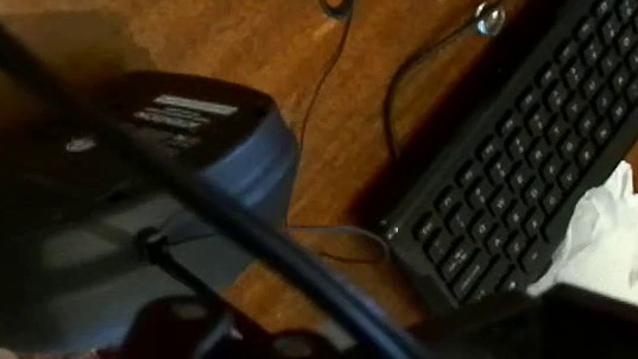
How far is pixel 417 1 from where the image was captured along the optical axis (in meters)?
0.454

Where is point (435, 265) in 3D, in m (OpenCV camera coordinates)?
(0.064, 0.047, 0.473)

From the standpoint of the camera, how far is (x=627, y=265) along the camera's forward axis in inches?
23.70

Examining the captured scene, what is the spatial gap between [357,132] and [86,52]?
0.490 feet

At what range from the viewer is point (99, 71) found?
0.363 meters

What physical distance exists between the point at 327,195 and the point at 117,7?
0.479 feet

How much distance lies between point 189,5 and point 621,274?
37.3 cm

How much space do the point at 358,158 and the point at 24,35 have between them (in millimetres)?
181

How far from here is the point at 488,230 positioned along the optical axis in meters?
0.491

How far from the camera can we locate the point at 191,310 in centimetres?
13.0

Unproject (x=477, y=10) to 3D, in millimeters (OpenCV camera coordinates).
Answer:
(87, -93, 480)

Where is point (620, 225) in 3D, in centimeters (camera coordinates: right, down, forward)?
(20.4, 3.1, 58.0)

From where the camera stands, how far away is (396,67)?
17.96 inches

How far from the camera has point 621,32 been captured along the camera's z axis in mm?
523

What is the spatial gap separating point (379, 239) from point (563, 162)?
13.4 centimetres

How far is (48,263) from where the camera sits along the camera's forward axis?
24.1 cm

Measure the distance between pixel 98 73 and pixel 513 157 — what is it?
0.237 m

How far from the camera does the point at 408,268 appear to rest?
0.460 meters
